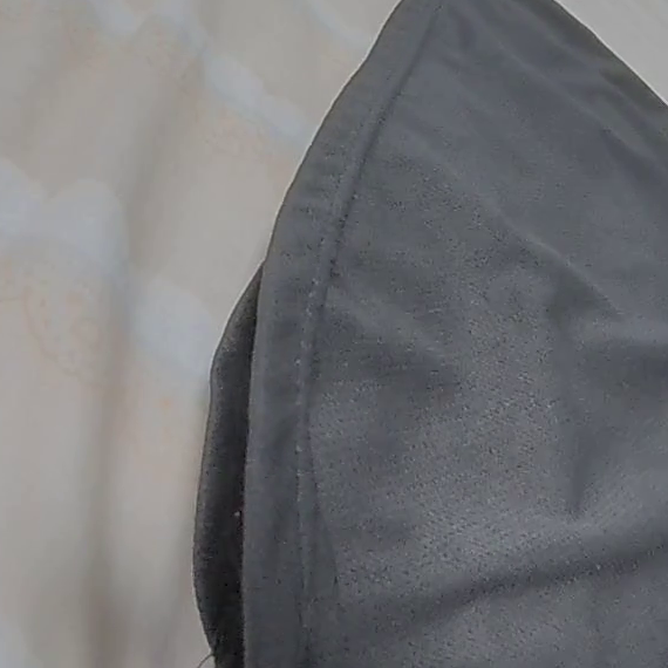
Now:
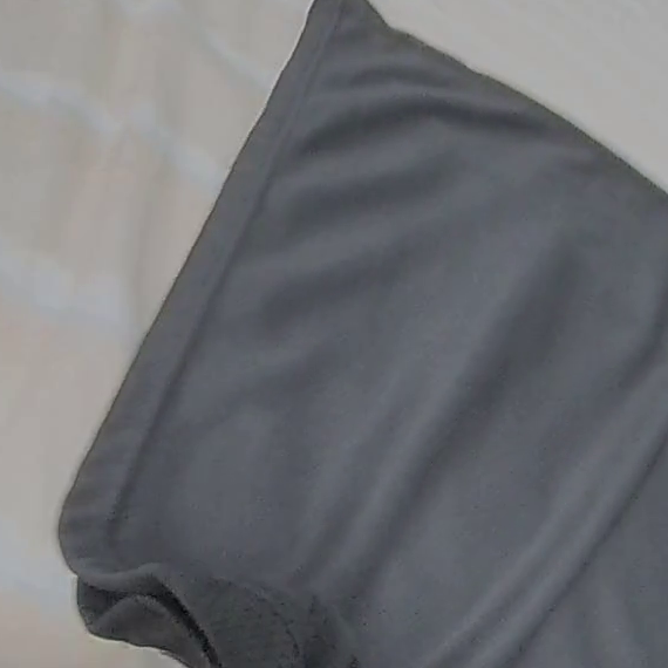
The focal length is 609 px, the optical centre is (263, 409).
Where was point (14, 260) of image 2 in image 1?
out of view
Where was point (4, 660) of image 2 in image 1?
out of view
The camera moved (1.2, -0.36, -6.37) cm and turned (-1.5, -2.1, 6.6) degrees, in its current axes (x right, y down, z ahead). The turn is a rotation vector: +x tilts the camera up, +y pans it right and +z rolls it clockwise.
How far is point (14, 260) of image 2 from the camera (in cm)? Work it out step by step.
Match in image 1: out of view, so can't triangulate
Estimated depth: about 18.7 cm
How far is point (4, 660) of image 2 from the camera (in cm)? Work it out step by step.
Match in image 1: out of view, so can't triangulate
Estimated depth: about 17.1 cm
